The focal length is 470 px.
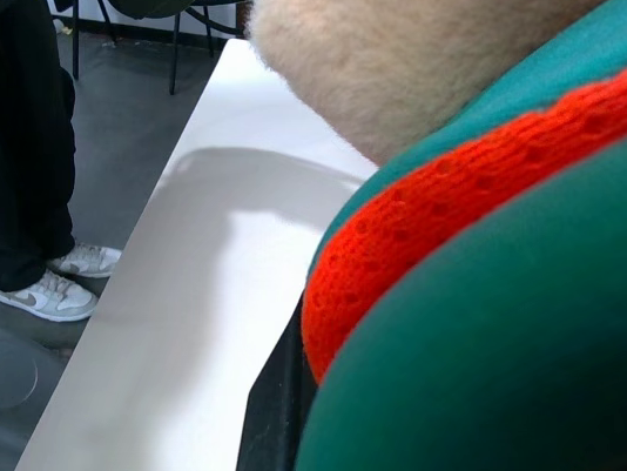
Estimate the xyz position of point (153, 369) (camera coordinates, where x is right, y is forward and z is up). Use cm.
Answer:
(-10.0, 28.9, -8.4)

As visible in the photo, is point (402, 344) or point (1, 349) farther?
point (1, 349)

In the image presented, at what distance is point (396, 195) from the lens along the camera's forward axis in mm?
56

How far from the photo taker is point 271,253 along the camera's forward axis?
361 millimetres

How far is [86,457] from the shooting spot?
0.246 m

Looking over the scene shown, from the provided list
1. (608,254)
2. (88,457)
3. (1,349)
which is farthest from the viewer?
(1,349)

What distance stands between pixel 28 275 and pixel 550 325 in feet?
3.539

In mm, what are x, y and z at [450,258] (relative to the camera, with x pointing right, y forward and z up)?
(16, 53, -3)

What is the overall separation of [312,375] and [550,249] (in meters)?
0.035

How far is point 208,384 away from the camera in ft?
0.928

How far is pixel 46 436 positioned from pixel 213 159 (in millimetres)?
268

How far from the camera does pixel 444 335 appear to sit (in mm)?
50

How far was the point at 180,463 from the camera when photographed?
247mm

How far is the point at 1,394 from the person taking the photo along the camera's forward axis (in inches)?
13.12

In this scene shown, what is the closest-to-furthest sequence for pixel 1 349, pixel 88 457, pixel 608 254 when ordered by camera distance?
pixel 608 254
pixel 88 457
pixel 1 349

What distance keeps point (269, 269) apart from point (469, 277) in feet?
0.997

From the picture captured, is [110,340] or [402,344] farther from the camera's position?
[110,340]

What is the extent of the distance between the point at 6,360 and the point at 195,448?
0.613ft

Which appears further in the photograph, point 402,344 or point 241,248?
point 241,248

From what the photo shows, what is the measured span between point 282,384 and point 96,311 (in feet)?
0.941

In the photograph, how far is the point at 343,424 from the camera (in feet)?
0.181

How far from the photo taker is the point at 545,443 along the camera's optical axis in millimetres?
51

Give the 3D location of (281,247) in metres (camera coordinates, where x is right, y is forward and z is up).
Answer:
(-0.025, 0.366, -0.009)
